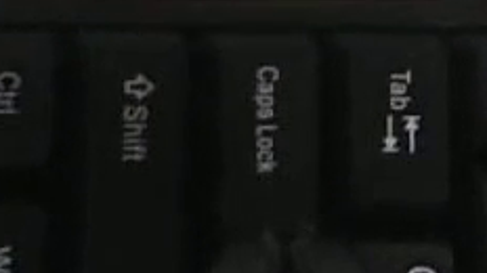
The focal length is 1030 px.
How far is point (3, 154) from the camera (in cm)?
14.7
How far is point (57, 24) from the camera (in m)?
0.154
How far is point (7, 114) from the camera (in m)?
0.148
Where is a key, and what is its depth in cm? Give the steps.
Pixel: (135, 72)
Edges: (83, 171), (186, 172)
Apparent size = sqrt((186 - 83)^2 + (172 - 171)^2) = 103 px
Physical size ≈ 1.5 cm
Depth = focal length * physical size / apparent size = 1030 * 1.5 / 103 = 15.0 cm
